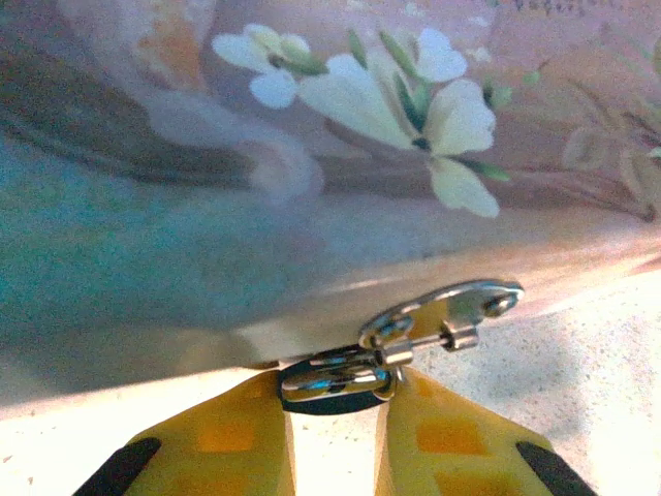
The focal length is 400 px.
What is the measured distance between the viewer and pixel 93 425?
0.589 feet

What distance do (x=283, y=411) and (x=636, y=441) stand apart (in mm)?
412

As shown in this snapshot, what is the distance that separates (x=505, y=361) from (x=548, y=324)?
0.147 feet

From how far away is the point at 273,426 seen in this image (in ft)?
0.228

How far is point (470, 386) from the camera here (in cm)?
26.4

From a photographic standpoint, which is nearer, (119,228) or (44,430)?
(119,228)

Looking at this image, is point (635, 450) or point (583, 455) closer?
point (583, 455)

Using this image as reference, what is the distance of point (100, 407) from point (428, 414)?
16.9 cm

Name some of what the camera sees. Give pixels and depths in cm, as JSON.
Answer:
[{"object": "padlock", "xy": [332, 379], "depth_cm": 7.7}, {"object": "silvery clasp", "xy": [443, 316], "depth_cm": 6.7}]

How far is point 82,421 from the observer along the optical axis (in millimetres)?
177

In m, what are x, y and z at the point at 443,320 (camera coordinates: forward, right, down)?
(0.068, 0.019, 0.012)

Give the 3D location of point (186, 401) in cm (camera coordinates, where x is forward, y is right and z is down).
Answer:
(19.4, -7.0, 7.5)

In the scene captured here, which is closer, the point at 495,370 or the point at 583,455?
the point at 495,370

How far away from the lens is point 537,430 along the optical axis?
0.295m

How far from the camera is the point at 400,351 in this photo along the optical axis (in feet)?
0.227

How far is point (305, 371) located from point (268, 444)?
0.016 meters

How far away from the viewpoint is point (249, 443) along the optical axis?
64 mm

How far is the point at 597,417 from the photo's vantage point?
321 millimetres
